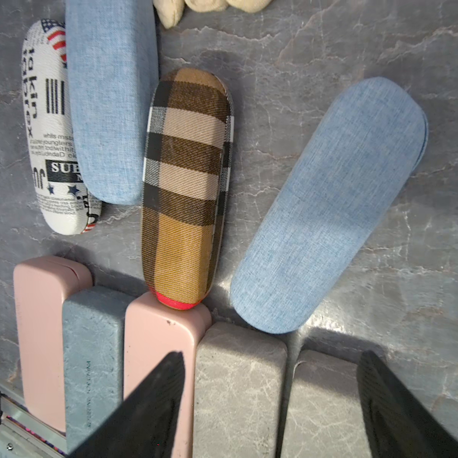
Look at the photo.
The distance between the lens and the plaid case is 158mm.
The plaid case has a width of 58mm.
